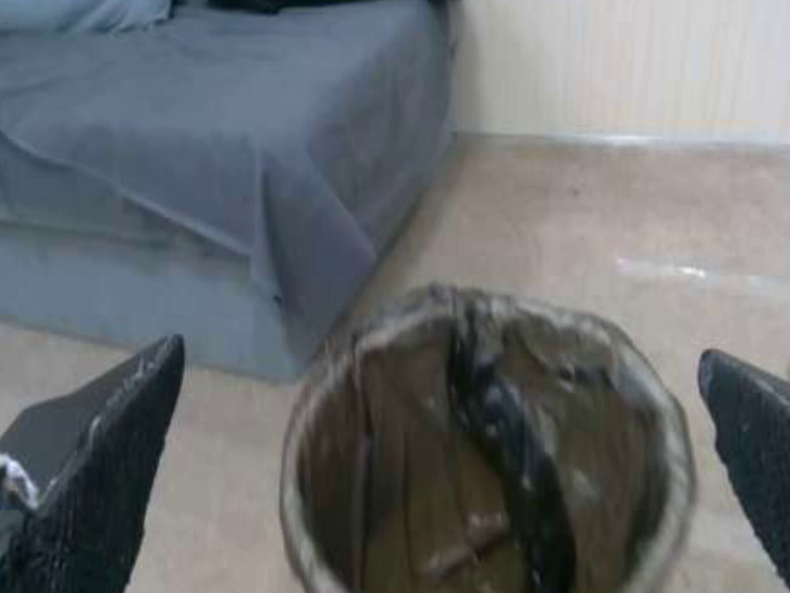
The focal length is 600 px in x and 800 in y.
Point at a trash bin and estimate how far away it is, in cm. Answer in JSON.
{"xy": [489, 477], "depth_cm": 51.8}
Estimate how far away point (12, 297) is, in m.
1.048
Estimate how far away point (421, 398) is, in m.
0.482
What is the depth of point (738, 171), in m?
1.108
